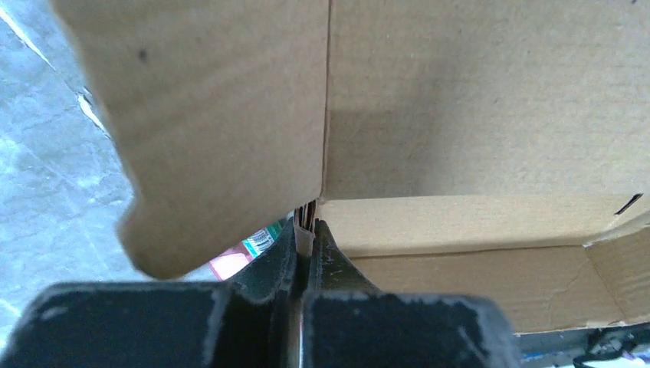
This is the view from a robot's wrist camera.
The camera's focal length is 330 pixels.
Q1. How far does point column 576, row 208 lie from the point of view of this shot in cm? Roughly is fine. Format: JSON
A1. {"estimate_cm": 17}

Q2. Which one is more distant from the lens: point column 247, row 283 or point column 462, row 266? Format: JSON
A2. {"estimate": "point column 462, row 266"}

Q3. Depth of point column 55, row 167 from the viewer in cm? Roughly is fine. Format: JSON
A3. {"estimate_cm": 13}

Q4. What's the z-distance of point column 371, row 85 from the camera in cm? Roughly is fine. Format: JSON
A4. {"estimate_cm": 7}

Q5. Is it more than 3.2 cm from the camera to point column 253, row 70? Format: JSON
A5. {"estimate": true}

